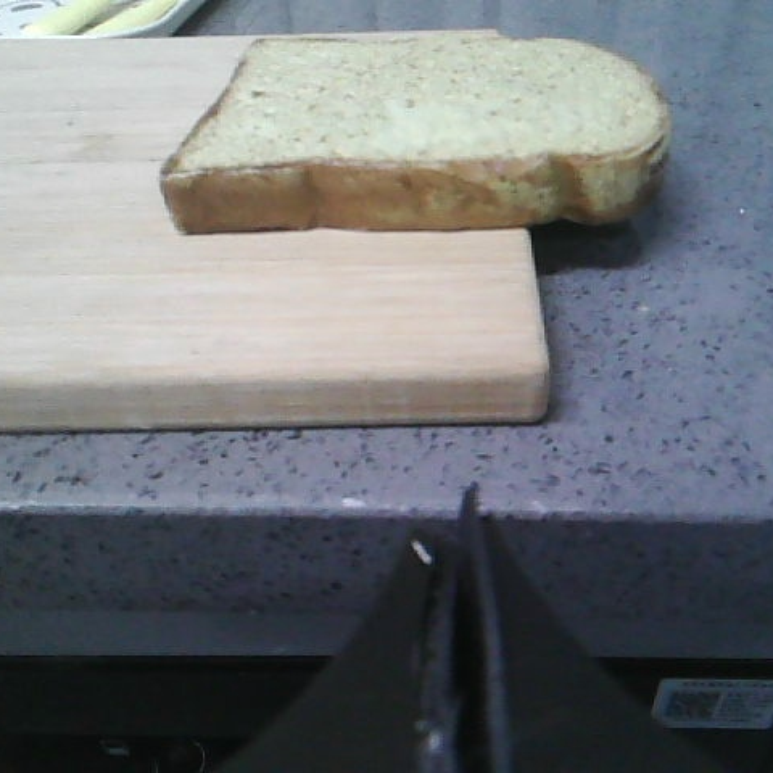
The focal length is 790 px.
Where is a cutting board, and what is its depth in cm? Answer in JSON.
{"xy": [81, 314], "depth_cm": 19.6}
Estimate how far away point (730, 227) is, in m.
0.253
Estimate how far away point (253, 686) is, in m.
0.206
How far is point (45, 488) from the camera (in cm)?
17.4
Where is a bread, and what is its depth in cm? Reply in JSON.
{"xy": [442, 132], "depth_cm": 22.9}
